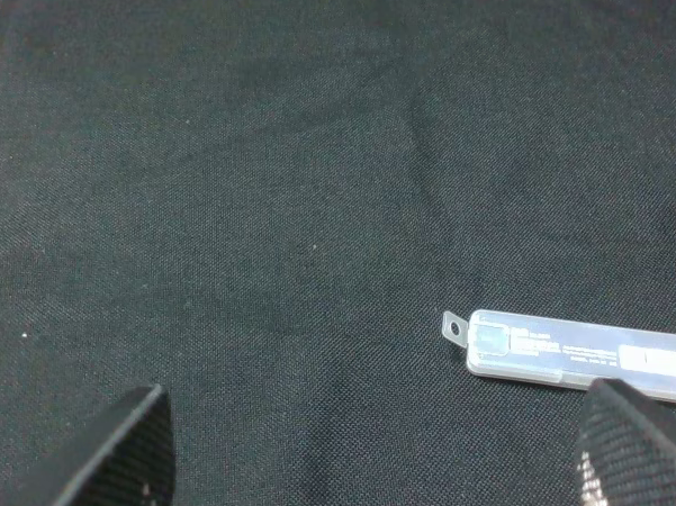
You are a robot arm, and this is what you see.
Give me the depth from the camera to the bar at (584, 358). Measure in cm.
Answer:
Its depth is about 36.6 centimeters.
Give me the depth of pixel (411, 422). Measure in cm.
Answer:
Its depth is about 35.9 centimeters.
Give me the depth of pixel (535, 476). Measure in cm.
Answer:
Its depth is about 34.4 centimeters.
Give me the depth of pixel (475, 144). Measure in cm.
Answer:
Its depth is about 46.7 centimeters.
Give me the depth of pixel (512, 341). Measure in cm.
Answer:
Its depth is about 37.1 centimeters.
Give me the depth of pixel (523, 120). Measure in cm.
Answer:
Its depth is about 47.9 centimeters.
